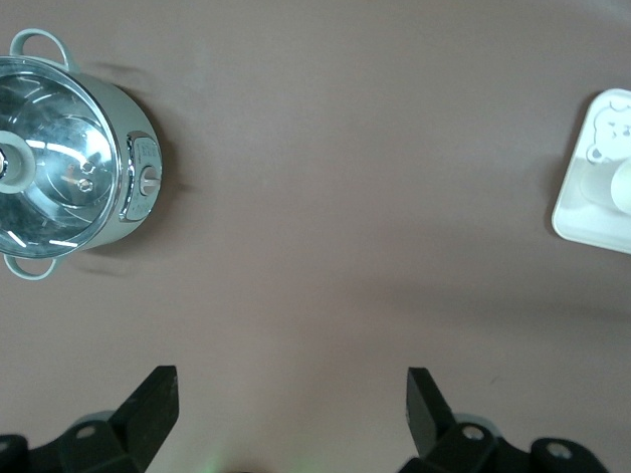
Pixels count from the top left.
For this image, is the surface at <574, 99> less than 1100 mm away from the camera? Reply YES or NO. YES.
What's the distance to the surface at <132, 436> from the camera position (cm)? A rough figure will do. 12 cm or so.
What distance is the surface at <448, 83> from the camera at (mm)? Looks like 564 mm.
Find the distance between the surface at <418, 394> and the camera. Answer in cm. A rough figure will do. Depth: 13 cm.
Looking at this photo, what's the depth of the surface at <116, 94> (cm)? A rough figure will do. Maybe 51 cm.
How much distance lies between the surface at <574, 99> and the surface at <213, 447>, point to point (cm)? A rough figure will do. 80 cm or so.
